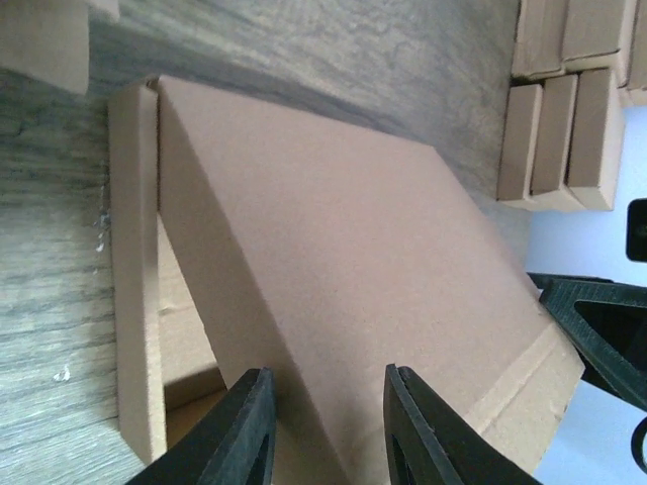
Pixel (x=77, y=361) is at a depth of 5.7 in.
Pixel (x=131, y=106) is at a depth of 4.9 in.
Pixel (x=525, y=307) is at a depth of 7.8 in.
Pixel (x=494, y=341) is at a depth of 6.3 in.
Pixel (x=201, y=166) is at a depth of 4.5 in.
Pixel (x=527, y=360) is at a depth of 6.6 in.
